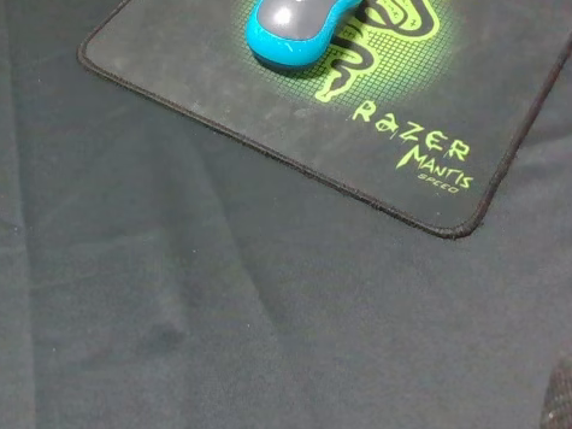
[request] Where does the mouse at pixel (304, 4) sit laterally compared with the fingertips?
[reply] Right: 2.3 inches.
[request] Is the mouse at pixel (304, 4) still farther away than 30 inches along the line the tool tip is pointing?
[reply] No.
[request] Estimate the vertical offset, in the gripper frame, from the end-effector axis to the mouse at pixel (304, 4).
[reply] Up: 1.3 inches.
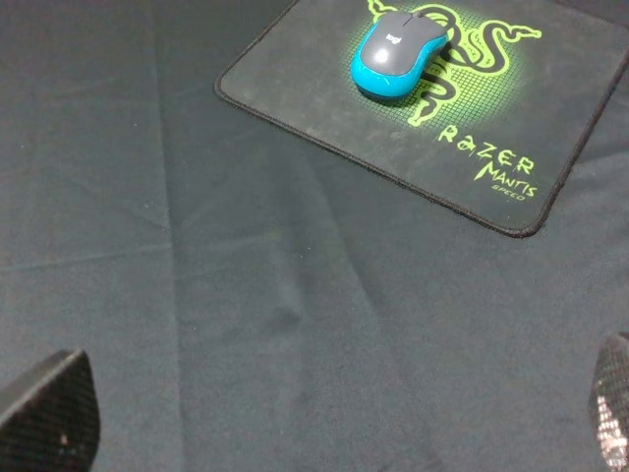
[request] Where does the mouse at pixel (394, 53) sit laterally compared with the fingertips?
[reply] Right: 2.1 inches.
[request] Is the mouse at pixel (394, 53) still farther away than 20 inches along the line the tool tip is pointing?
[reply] No.
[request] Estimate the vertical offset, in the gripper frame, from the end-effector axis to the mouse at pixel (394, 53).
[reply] Up: 1.1 inches.
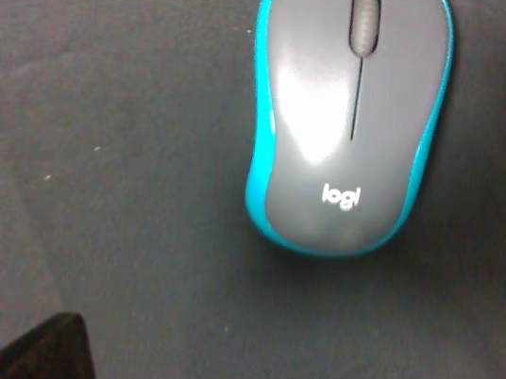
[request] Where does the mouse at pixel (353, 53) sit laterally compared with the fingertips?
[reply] Right: 0.4 inches.
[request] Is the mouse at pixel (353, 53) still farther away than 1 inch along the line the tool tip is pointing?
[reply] Yes.
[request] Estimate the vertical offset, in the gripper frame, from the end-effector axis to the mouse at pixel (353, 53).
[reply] Up: 2.1 inches.
